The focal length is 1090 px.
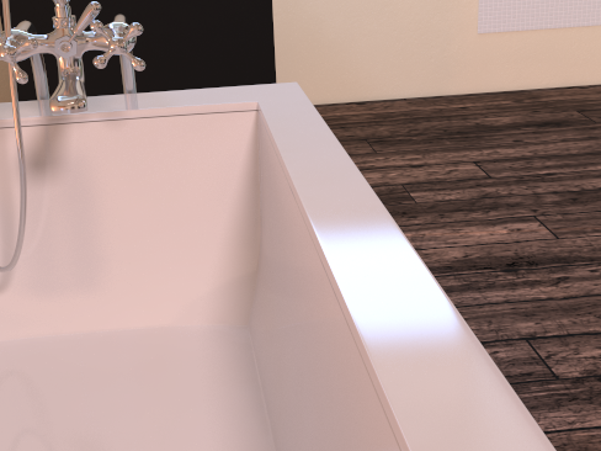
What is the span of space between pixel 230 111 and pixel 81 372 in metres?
0.51

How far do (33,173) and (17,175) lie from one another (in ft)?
0.09

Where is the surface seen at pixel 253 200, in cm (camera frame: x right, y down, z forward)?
(-8, -4, 189)

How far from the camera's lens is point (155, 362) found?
68.9 inches

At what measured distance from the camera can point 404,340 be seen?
93 centimetres

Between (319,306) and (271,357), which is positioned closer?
(319,306)

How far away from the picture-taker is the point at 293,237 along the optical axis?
1425 millimetres

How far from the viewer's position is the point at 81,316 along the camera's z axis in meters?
1.87

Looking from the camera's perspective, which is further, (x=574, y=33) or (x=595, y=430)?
(x=574, y=33)

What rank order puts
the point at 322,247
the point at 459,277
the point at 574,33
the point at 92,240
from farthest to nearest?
the point at 574,33, the point at 459,277, the point at 92,240, the point at 322,247

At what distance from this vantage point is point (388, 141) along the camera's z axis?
4233 millimetres

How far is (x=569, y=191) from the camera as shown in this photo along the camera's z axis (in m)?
3.53

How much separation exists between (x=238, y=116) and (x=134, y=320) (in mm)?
395

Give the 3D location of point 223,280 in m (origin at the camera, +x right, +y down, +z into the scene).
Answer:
(-0.13, 0.10, 1.90)

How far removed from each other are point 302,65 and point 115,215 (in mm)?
3049

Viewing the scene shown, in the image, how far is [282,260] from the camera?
158 centimetres

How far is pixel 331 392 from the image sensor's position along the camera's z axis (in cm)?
114

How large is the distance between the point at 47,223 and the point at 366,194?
2.40ft

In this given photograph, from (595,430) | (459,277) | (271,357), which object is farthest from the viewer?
(459,277)

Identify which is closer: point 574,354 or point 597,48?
point 574,354

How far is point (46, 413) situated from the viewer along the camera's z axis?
5.24ft

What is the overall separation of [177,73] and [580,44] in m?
2.12

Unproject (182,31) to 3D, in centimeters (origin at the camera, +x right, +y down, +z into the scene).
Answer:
(-39, -63, 360)
